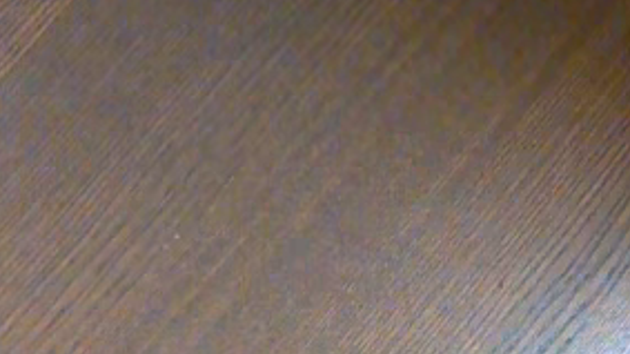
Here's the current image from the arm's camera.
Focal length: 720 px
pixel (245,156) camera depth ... 34 cm
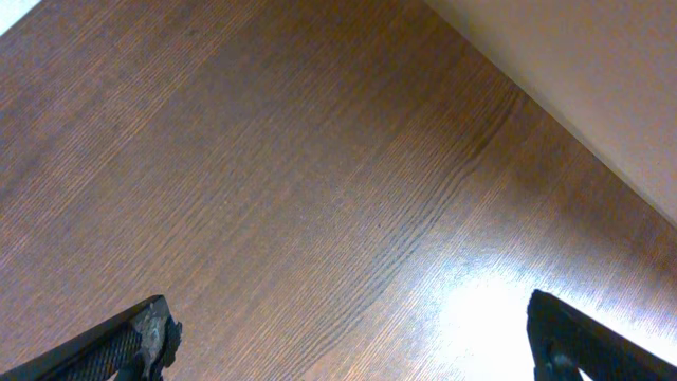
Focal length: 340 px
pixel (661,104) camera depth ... 29 cm
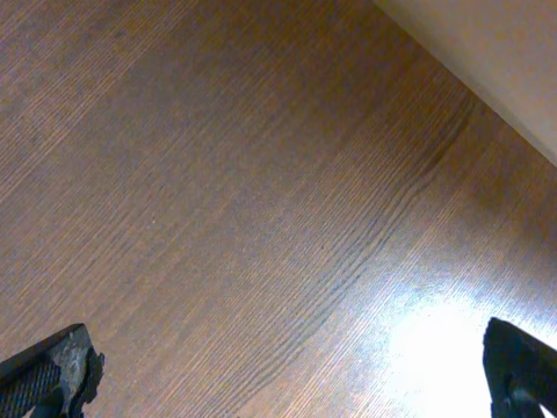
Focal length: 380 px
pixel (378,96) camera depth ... 36 cm
